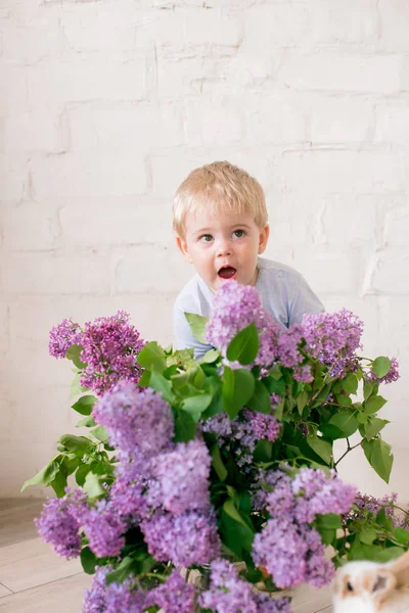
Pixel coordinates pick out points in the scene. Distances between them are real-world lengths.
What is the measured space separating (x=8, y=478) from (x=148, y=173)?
2.47ft

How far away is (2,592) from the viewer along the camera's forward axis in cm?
105

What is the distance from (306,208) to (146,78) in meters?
0.43

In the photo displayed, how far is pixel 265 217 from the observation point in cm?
119

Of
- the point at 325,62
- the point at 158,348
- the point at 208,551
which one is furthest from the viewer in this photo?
the point at 325,62

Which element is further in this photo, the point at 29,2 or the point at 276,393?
the point at 29,2

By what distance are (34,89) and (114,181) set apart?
0.25 meters

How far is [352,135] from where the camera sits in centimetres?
149

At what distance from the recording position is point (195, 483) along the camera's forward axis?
54 cm

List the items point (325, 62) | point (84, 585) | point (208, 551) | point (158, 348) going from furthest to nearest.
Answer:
point (325, 62) → point (84, 585) → point (158, 348) → point (208, 551)

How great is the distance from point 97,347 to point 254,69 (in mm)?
955

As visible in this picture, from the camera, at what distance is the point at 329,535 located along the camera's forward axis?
23.4 inches

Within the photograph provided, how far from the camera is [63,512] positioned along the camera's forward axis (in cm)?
60

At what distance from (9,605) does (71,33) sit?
43.5 inches

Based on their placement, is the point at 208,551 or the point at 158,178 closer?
the point at 208,551

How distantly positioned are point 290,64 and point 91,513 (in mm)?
1143

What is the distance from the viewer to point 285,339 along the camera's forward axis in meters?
0.62

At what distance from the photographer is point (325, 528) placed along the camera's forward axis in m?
0.59

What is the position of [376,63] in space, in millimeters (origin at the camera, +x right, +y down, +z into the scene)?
(348, -490, 1476)

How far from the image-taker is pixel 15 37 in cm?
153

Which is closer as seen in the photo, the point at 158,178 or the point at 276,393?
the point at 276,393

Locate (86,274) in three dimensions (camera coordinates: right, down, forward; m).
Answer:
(-0.25, -0.07, 1.56)

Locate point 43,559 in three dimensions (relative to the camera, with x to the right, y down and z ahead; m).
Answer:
(-0.26, 0.41, 1.17)
